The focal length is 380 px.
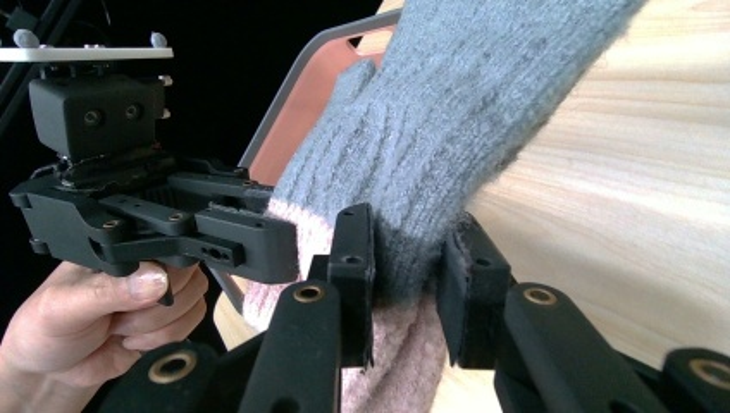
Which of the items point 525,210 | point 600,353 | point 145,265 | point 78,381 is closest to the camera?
point 600,353

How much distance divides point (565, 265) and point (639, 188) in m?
0.06

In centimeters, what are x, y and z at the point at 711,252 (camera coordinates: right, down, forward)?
(16.3, 2.2, 17.4)

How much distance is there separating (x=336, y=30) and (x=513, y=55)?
322 millimetres

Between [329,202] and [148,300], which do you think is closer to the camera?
[329,202]

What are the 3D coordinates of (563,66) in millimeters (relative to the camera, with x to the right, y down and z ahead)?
(44, -31, 83)

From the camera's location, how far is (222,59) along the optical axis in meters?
0.78

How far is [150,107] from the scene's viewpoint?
180 mm

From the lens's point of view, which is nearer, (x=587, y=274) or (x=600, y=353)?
(x=600, y=353)

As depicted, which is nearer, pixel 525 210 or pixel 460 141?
pixel 460 141

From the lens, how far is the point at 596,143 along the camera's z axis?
23.4cm

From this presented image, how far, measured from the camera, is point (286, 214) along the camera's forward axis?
0.447 ft

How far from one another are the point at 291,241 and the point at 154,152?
0.11 metres

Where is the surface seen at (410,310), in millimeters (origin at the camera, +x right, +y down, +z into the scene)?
(11, 26, 92)

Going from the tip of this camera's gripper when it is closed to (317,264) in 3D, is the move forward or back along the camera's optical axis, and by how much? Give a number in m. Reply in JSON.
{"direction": "back", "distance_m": 0.029}

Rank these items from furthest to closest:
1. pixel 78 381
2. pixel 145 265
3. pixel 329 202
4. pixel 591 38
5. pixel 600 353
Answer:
1. pixel 78 381
2. pixel 145 265
3. pixel 329 202
4. pixel 591 38
5. pixel 600 353

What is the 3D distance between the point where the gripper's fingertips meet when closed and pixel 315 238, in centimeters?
3.1

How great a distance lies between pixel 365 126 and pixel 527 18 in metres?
0.05

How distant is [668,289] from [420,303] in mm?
159

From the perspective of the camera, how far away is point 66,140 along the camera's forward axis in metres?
0.15

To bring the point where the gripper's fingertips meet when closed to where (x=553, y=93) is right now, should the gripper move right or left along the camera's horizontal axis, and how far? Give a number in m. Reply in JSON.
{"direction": "right", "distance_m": 0.034}

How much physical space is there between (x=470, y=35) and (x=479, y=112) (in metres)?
0.02

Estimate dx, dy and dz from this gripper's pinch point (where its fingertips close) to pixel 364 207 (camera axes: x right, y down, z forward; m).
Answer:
(-0.009, -0.006, -0.018)

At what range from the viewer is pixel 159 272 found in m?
0.15

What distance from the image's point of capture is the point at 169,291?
162 mm

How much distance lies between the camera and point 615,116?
232 millimetres

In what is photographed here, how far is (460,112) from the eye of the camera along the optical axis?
89mm
